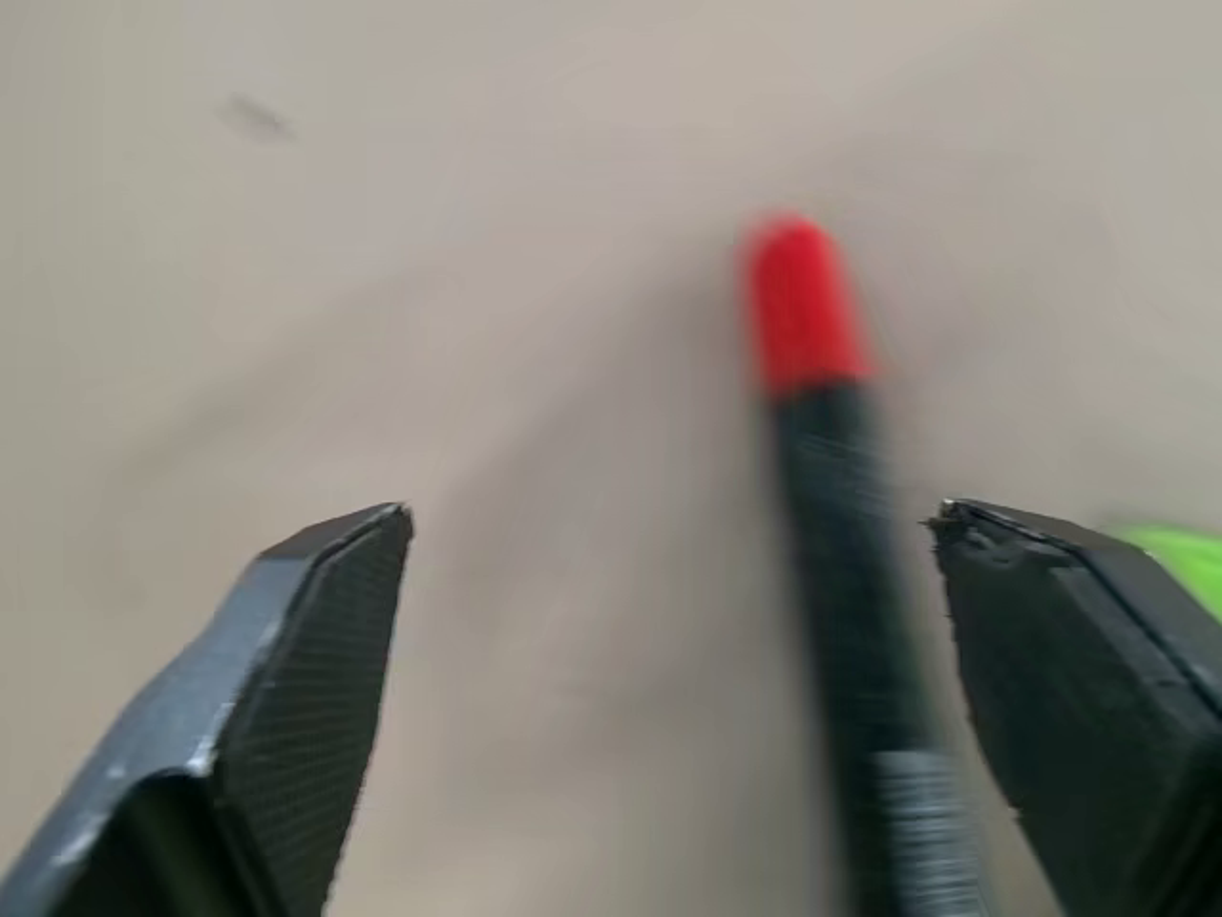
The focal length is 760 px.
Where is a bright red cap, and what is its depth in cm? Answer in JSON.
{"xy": [808, 342], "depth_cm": 11.8}
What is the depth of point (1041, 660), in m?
0.072
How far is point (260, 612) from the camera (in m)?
0.067
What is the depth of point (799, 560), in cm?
11.2
